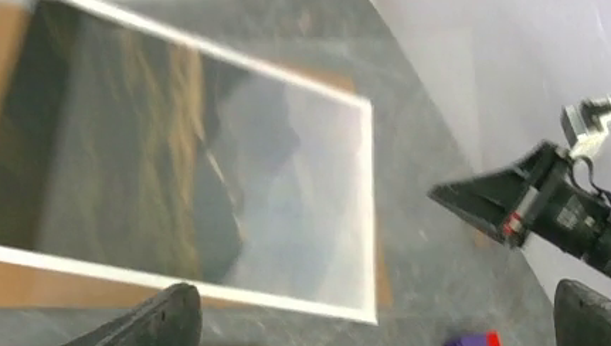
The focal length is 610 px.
Prompt: Which is at a greater distance from the camera, the surface at [399, 63] or the surface at [589, 17]? Answer in a sentence.
Response: That would be the surface at [399, 63].

Prompt: Can you tell how far the surface at [289, 244] is from the camera? No need to be exact. Tell me briefly.
Response: 26 inches or so.

Prompt: The surface at [591, 142] and the surface at [579, 87]: which of them is farther from the lens? Answer in a sentence.
Response: The surface at [579, 87] is further away.

Prompt: Who's farther from the camera here, the surface at [77, 280] or the surface at [365, 229]? Answer in a sentence.
Response: It would be the surface at [365, 229].

Prompt: Measure the straight-line distance from the surface at [365, 229] to the surface at [579, 87]. No need to be exact. Tell me briefly.
Response: Just about 13 inches.

Prompt: Work out how far the surface at [591, 142] is from the surface at [399, 63]. No need to be exact. Answer in a sentence.
Response: That's roughly 15 inches.

